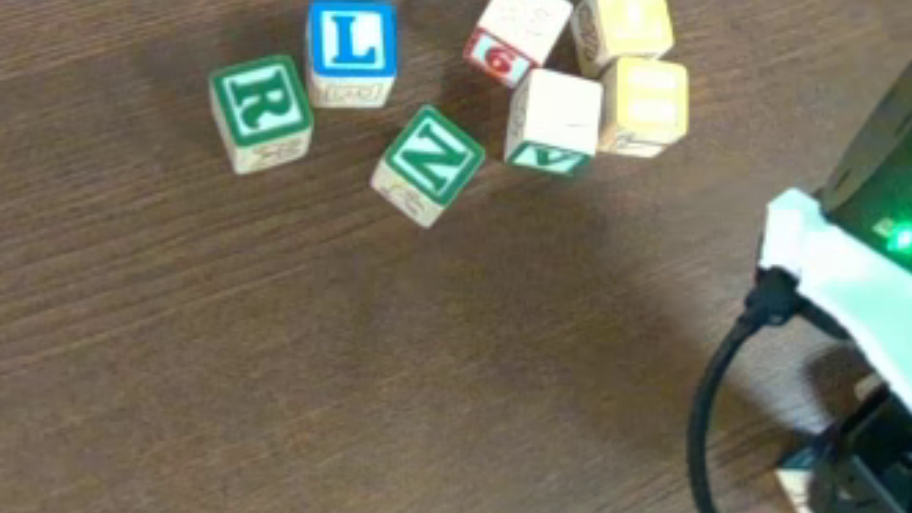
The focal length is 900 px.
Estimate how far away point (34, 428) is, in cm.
31.3
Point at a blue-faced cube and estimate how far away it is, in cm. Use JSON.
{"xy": [354, 42], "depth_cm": 33.3}
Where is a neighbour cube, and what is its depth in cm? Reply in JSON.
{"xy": [433, 158], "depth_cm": 33.4}
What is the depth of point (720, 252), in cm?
39.4
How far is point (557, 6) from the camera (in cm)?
35.8
